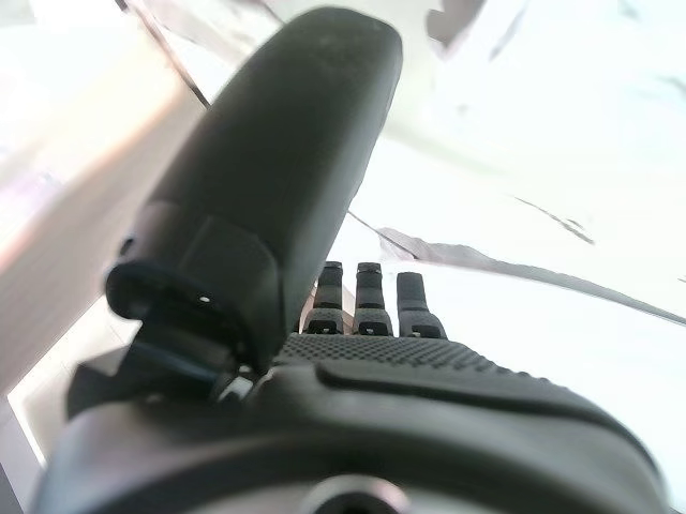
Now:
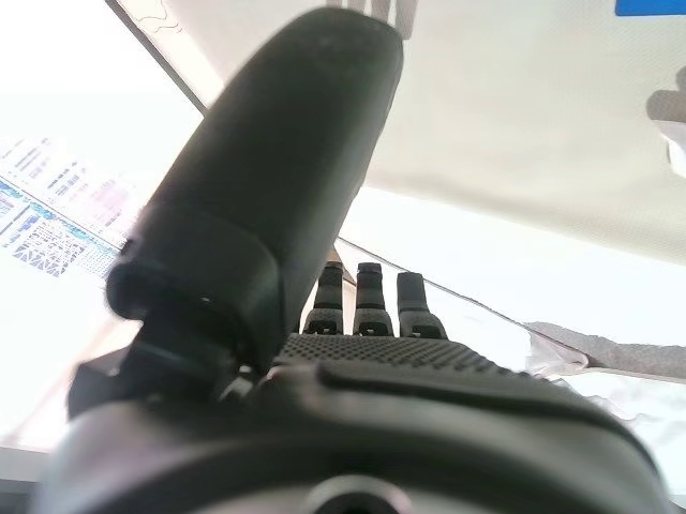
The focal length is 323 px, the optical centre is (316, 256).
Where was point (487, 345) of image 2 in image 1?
[363, 247]
